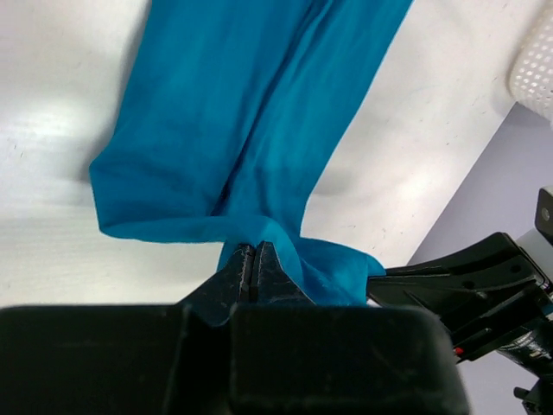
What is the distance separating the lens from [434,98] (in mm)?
409

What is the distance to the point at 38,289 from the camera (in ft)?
0.715

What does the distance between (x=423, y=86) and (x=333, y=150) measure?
14.8 centimetres

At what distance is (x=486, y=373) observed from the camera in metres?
0.673

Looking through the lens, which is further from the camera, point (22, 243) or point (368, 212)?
point (368, 212)

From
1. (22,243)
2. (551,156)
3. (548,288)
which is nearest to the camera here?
(22,243)

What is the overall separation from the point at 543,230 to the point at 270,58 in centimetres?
24.6

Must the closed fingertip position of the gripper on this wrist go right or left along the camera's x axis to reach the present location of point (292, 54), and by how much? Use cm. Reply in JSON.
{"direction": "right", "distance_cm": 2.1}

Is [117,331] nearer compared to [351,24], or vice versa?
[117,331]

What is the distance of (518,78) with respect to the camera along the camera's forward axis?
19.50 inches

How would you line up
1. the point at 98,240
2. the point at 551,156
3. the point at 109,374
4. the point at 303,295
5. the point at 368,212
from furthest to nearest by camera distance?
1. the point at 551,156
2. the point at 368,212
3. the point at 98,240
4. the point at 303,295
5. the point at 109,374

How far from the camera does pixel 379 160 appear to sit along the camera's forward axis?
409mm

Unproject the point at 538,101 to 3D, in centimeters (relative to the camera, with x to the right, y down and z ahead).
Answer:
(39.6, -16.1, 49.4)

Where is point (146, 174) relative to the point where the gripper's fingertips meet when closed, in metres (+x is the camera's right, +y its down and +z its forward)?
(-0.072, -0.040, 0.062)

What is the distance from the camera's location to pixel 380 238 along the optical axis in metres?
0.562

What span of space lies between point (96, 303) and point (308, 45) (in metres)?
0.245

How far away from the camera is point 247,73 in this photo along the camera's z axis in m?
0.222

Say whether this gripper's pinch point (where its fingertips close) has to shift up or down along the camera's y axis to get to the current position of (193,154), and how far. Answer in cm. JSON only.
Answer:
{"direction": "up", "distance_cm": 5.5}

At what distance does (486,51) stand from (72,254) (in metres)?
0.507

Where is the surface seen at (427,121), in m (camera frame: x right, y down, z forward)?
(0.201, -0.114, 0.430)

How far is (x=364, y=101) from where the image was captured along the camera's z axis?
0.322 metres

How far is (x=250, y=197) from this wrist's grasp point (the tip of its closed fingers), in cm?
13.8

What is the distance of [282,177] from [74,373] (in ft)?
0.895

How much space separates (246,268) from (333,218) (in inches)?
12.70

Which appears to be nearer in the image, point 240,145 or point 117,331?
point 117,331

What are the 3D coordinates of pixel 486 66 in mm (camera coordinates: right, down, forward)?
(288, -193, 447)

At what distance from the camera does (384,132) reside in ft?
1.245
